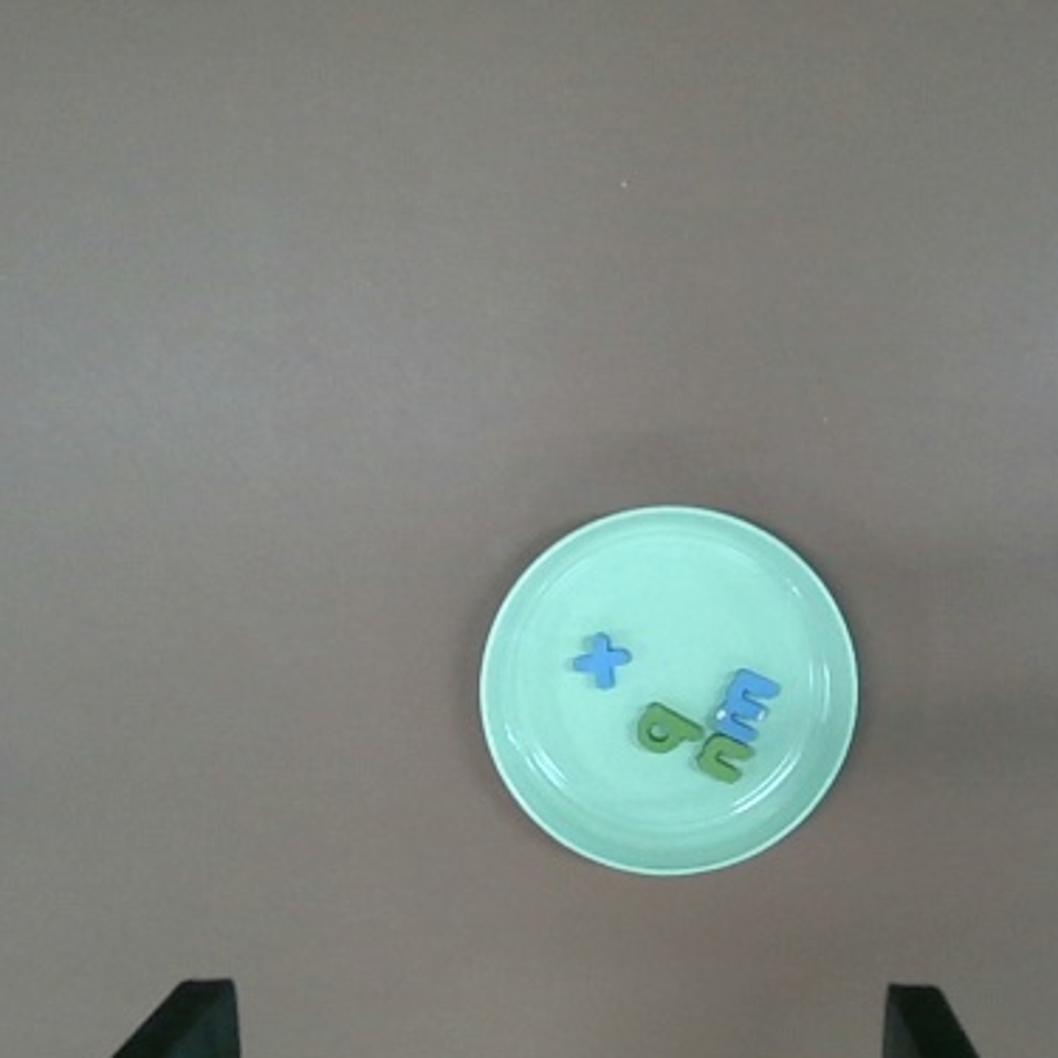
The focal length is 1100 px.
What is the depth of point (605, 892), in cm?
62.5
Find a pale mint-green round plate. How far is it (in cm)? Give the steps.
Location: (692, 591)
Endpoints: (481, 691), (856, 691)
Size in the image = 856 - 481 = 375 px
Actual size ≈ 20.0 cm
Distance = focal length × actual size / size in the image = 1100 × 20.0 / 375 = 58.7 cm
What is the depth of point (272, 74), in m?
0.554
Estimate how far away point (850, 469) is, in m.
0.588
